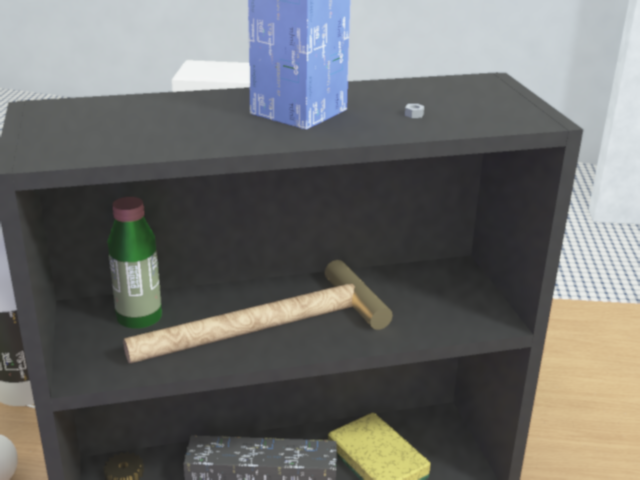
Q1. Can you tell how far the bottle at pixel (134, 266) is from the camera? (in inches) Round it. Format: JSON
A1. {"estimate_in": 34}

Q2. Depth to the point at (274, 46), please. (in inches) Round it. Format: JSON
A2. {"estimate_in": 30}

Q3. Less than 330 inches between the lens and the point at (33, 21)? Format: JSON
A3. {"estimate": true}

